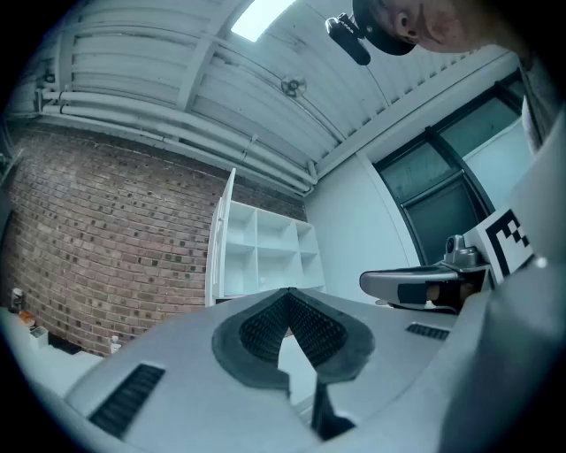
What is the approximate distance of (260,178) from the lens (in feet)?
5.381

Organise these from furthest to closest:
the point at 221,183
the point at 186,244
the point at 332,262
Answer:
the point at 332,262
the point at 221,183
the point at 186,244

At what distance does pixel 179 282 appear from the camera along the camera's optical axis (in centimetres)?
73.1

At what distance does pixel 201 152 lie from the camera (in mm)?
1110

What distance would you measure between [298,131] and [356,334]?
185.1 centimetres

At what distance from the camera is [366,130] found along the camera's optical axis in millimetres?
1306

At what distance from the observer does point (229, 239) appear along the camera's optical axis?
1.033 metres

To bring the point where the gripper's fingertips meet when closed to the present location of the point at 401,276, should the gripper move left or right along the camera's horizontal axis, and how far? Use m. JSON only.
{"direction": "right", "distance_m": 0.093}

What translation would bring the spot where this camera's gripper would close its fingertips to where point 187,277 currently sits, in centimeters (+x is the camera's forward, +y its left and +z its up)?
(66.6, 68.9, -31.6)

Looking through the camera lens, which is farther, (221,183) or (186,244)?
(221,183)

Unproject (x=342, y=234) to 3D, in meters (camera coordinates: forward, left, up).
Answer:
(1.465, -0.675, -0.118)

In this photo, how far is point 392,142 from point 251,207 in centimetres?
181.2

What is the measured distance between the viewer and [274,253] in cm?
109.9

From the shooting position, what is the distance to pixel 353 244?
133.9cm

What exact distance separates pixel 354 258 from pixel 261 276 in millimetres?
959

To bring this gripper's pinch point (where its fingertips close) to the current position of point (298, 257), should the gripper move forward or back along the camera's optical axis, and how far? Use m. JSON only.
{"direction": "forward", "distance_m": 1.003}

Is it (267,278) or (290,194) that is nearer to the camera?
(267,278)

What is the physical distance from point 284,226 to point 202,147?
1.169 m

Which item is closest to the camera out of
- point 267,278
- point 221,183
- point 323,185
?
point 267,278

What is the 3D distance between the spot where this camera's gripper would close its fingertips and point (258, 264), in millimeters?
1045

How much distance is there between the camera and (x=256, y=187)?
1617mm

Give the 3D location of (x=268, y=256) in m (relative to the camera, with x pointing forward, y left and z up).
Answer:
(1.145, 0.140, -0.276)

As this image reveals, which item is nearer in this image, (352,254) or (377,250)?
(377,250)

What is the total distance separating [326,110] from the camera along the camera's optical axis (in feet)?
3.936

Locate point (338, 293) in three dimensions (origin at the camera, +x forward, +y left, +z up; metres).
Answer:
(1.317, -0.595, -0.758)

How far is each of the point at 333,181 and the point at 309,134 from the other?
69.9 cm

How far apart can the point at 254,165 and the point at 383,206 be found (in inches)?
55.76
